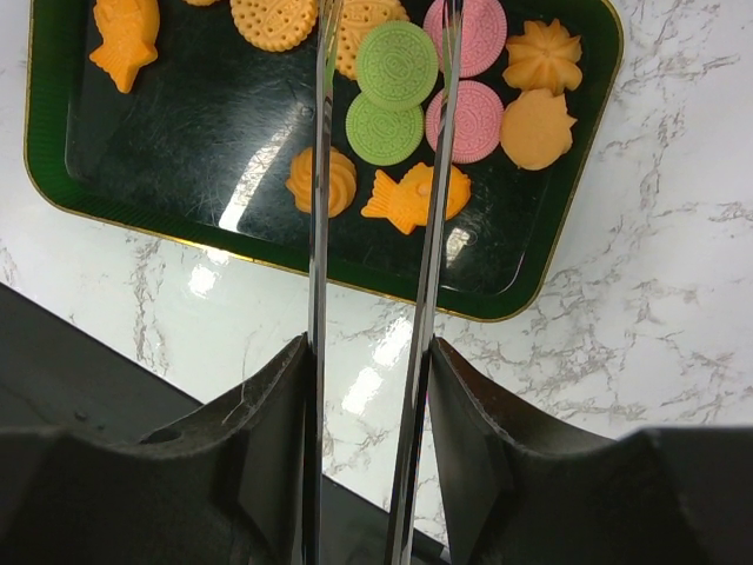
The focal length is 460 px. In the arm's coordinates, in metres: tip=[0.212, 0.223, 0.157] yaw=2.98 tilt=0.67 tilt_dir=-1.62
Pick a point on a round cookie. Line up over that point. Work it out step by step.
Round cookie: pixel (382, 135)
Spot straight below the gripper: (390, 271)
Gap right in the picture ≈ -0.003 m
Gap up in the picture ≈ 0.080 m
Picture right, in the arm's axes = (cos(yaw), sin(yaw)) = (cos(2.98), sin(2.98)) = (-0.987, 0.161)
Picture up, in the arm's axes = (-sin(yaw), cos(yaw)) = (-0.161, -0.987)
Move = gap right × picture right + gap up × picture up = -0.003 × (-0.987, 0.161) + 0.080 × (-0.161, -0.987) = (-0.010, -0.079) m
Goal = tip + move = (0.212, 0.223) + (-0.010, -0.079) = (0.202, 0.144) m
Length of the move = √((-0.010)² + (-0.079)²) = 0.080 m
Lined up before the move (within 0.02 m)? 0.080 ≥ 0.02, so no
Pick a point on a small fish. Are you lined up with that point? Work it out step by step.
Small fish: pixel (126, 22)
Spot straight below the gripper: (390, 271)
Gap right in the picture ≈ -0.145 m
Gap up in the picture ≈ 0.141 m
Picture right, in the arm's axes = (cos(yaw), sin(yaw)) = (cos(2.98), sin(2.98)) = (-0.987, 0.161)
Picture up, in the arm's axes = (-sin(yaw), cos(yaw)) = (-0.161, -0.987)
Move = gap right × picture right + gap up × picture up = -0.145 × (-0.987, 0.161) + 0.141 × (-0.161, -0.987) = (0.120, -0.163) m
Goal = tip + move = (0.212, 0.223) + (0.120, -0.163) = (0.332, 0.060) m
Length of the move = √(0.120² + (-0.163)²) = 0.202 m
Lined up (within 0.02 m)? 0.202 ≥ 0.02, so no
